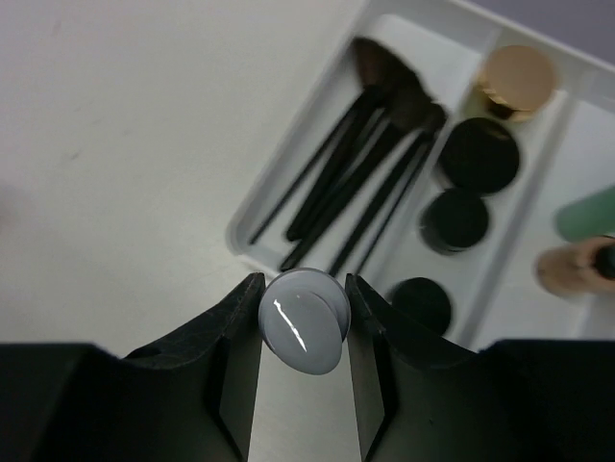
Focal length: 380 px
- Pulled directly away from the camera, would the gold-tan jar lead the way ahead of the small round pale grey-white bottle at x=304, y=320?
- Yes.
- For a person facing the camera, which one is on their left, the small round pale grey-white bottle at x=304, y=320 or the pale green bottle at x=588, y=214?
- The pale green bottle.
- To pass between the tan bottle at x=572, y=269 and the small round pale grey-white bottle at x=304, y=320 without going around either, which side of the tan bottle at x=572, y=269 should the fingers skim past, left or right?
- Left.
- Panning which way, right or left, would carry the pale green bottle at x=588, y=214 out of view before it ever reaches the centre?
- Left.
- Would a gripper entering from the left border of the photo reach the gold-tan jar sooner than one entering from the right border?
- No.
- Of the statements the tan bottle at x=572, y=269 is nearer or the small round pale grey-white bottle at x=304, y=320 is nearer, regarding closeness to the lens, which one is an error?
- The tan bottle is nearer.
